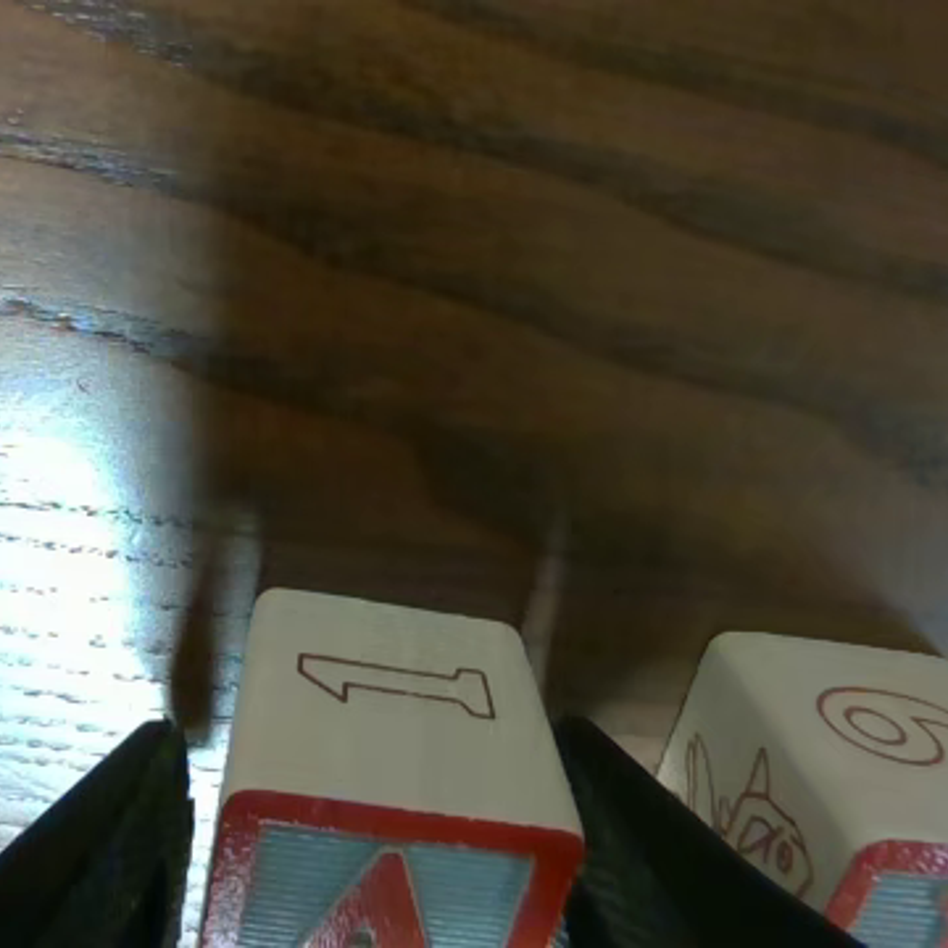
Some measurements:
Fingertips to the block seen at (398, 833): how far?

approx. 1.2 in

